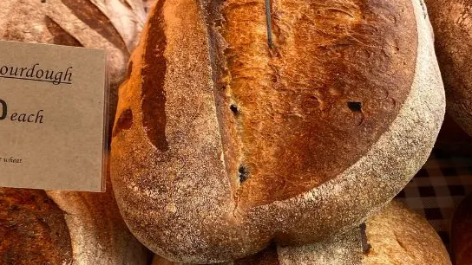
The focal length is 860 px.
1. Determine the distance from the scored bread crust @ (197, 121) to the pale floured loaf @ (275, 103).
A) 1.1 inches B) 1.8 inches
B
